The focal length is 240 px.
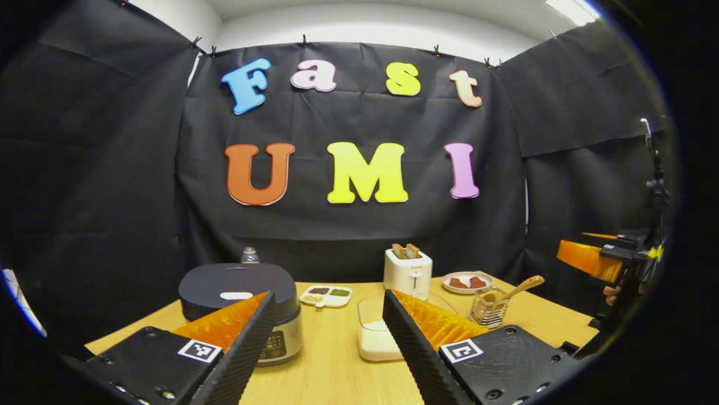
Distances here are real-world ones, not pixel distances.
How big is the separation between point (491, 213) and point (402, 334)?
3.363 ft

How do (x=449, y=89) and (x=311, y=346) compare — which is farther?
(x=449, y=89)

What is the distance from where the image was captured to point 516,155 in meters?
0.947

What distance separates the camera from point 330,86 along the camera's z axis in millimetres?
991

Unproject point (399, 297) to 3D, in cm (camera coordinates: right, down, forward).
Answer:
(2.6, 6.7, 13.3)

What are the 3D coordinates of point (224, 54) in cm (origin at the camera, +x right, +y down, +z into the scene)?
(-75.9, -97.6, 90.3)

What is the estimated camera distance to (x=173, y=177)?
787mm

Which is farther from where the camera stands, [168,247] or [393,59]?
[393,59]

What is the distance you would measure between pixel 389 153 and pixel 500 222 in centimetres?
63.0

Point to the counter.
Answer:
(325,395)

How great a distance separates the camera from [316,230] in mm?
922

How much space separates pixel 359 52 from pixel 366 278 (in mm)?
1297

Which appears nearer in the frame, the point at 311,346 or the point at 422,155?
the point at 311,346

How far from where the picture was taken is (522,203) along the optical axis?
91.5 cm

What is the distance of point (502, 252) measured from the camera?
2.980 ft

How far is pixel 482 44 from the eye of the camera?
115.2 centimetres

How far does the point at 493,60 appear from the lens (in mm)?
1095

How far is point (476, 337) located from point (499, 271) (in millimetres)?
1081
